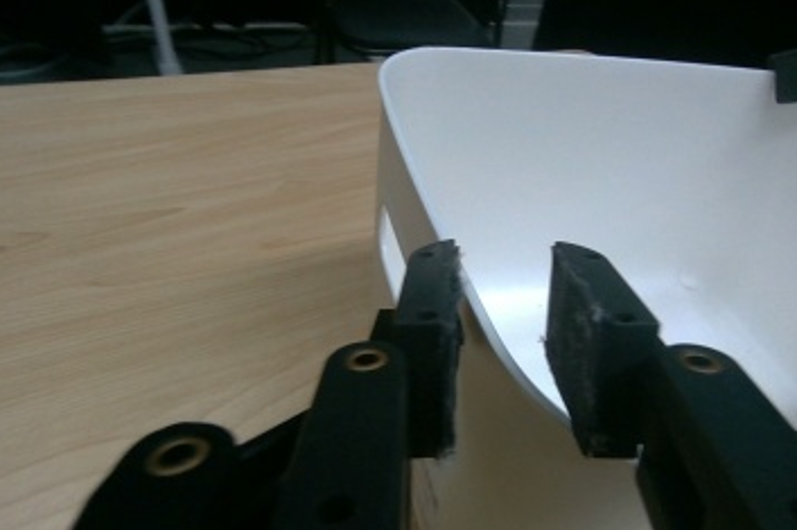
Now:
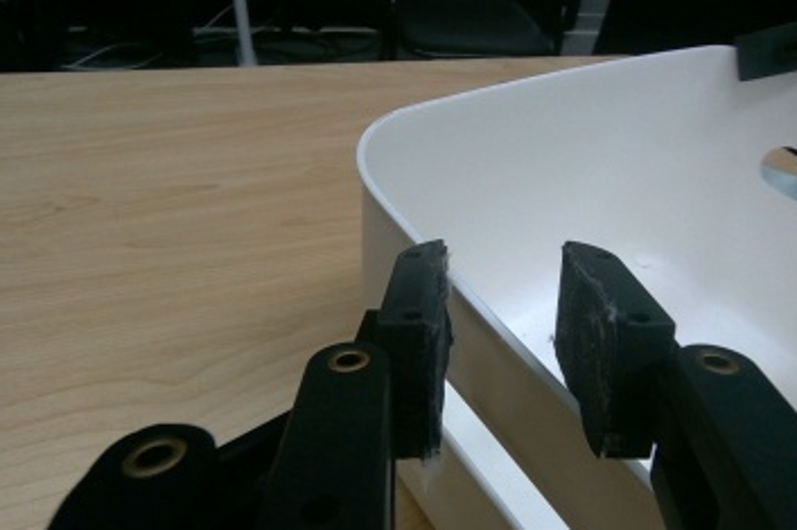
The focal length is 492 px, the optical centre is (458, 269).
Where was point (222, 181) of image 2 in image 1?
[187, 204]
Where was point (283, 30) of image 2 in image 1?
[203, 27]
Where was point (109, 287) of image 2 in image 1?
[79, 334]
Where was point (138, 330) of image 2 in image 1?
[122, 379]
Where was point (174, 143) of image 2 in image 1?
[126, 164]
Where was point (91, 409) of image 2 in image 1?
[83, 476]
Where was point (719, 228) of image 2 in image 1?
[704, 224]
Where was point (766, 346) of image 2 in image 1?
[755, 332]
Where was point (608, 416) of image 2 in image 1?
on the gripper
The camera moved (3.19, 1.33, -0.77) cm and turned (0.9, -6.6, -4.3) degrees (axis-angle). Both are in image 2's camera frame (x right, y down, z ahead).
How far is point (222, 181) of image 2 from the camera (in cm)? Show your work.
Same point in image 1: (187, 204)
Lens distortion: small
Corrected for the turn = (187, 204) rotated by (-0.9, 6.6, 4.3) degrees = (262, 198)
Disparity in x = 262 - 222 = 40 px
Pixels from centre = 262 - 458 = -196 px
Depth = (focal length · move right - pixels from centre · move ahead) / disparity = (492 · 3.19 - (-196) · (-0.77)) / 40 = (1569.48 - 150.92) / 40 = 1418.56 / 40 = 35.5 cm
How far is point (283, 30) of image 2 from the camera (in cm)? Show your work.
Same point in image 1: (203, 27)
Lens distortion: small
Corrected for the turn = (203, 27) rotated by (-0.9, 6.6, 4.3) degrees = (290, 33)
Disparity in x = 290 - 283 = 7 px, too small to triangulate
Depth ≈ 197.7 cm
